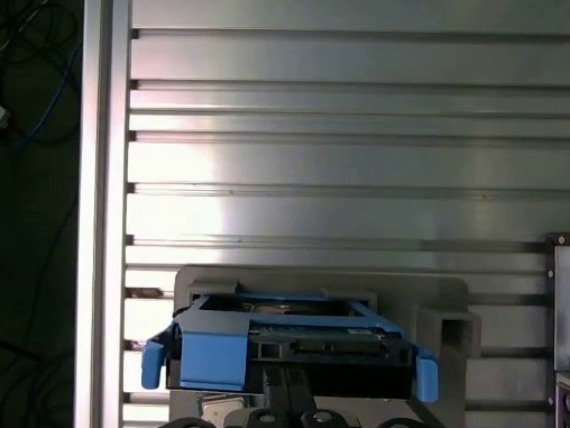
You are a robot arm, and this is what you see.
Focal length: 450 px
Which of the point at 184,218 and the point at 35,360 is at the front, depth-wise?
The point at 184,218
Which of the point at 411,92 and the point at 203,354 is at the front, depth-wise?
The point at 203,354
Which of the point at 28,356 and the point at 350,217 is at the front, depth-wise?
The point at 350,217
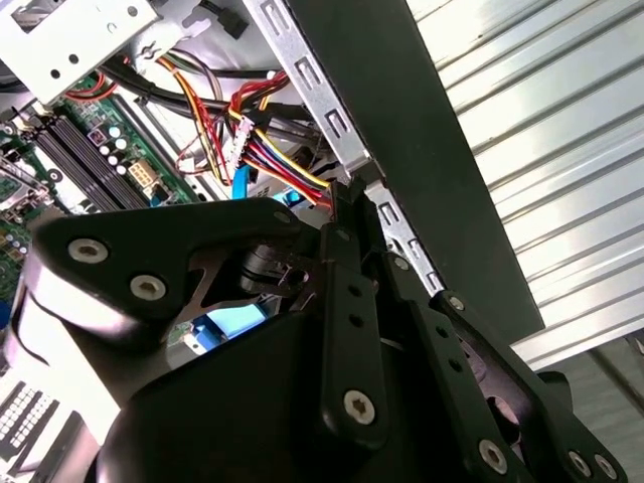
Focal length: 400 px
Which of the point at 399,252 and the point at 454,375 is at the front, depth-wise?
The point at 454,375
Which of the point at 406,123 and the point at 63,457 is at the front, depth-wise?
The point at 406,123
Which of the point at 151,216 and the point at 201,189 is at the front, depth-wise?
The point at 151,216
